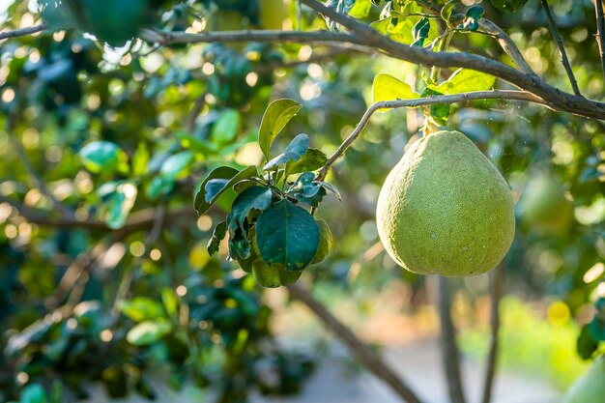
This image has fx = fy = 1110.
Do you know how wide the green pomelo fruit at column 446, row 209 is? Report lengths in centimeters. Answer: Close to 15.9 cm.
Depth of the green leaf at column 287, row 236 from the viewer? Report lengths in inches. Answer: I'd say 47.6 in.
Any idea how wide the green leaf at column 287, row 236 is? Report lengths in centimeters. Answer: The green leaf at column 287, row 236: about 6.9 cm.
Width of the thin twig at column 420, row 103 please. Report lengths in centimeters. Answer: I'd estimate 0.9 cm.
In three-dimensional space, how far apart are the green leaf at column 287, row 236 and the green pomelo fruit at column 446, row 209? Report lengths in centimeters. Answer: Looks like 19.1 cm.
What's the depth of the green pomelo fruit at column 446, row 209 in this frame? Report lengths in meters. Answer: The green pomelo fruit at column 446, row 209 sits about 1.267 m away.
